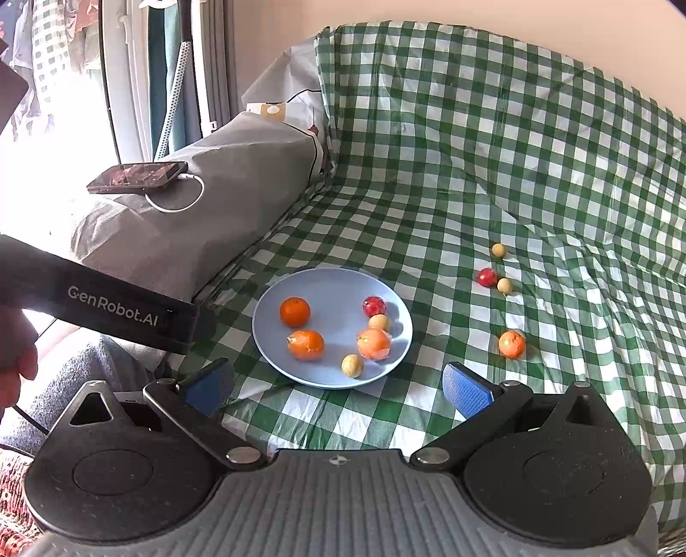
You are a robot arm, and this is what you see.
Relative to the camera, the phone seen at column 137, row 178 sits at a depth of 0.350 m.
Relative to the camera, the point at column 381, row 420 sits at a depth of 0.312 m.
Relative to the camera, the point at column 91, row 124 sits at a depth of 0.720 m.
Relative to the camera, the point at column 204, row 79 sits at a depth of 0.677 m.
